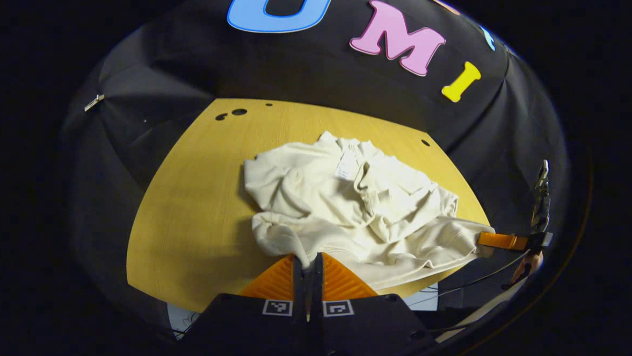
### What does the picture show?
A fisheye view of a gripper with orange fingers at a crumpled cream garment on a wooden table, with another orange-tipped gripper at the right and colorful letters on a dark backdrop.

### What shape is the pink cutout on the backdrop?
The letter M

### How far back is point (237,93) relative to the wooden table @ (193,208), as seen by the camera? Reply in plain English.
Point (237,93) sits 27.0 cm further back.

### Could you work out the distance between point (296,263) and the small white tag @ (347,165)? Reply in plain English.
My estimate is 35.1 cm.

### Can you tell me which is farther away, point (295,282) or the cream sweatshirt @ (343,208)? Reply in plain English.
The cream sweatshirt @ (343,208) is further away.

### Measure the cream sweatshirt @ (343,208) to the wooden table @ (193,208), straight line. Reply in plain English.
Somewhere around 28.9 cm.

